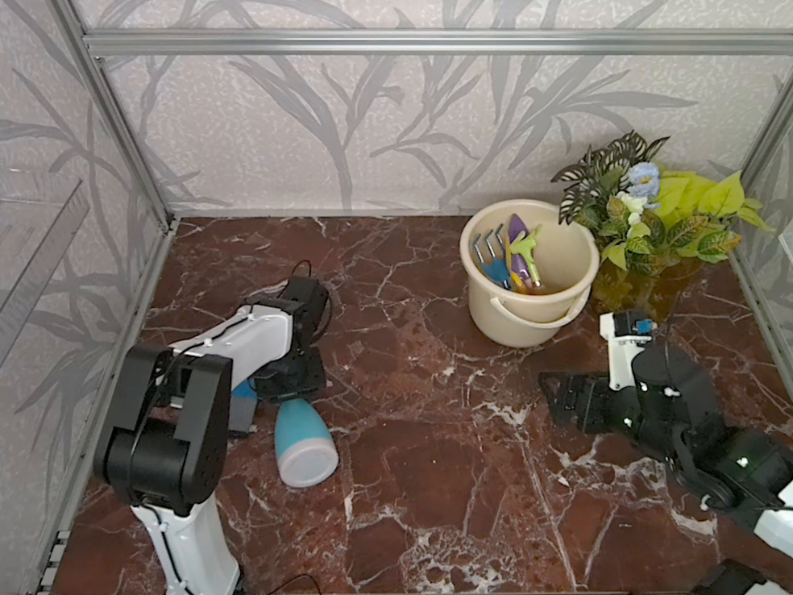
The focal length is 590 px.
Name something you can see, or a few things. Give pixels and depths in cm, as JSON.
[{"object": "blue fork yellow handle", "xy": [495, 268], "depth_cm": 100.7}, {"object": "purple trowel pink handle", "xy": [516, 227], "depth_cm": 101.4}, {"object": "cream plastic bucket", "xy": [530, 266], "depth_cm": 101.2}, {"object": "potted green plant", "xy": [648, 221], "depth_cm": 91.6}]
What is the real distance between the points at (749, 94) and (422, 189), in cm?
62.9
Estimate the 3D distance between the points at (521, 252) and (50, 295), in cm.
75.6
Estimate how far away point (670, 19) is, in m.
0.96
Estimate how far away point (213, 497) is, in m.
0.53
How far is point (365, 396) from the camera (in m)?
0.97
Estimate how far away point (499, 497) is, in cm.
86.5
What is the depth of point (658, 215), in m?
0.94
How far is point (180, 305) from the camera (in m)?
1.09
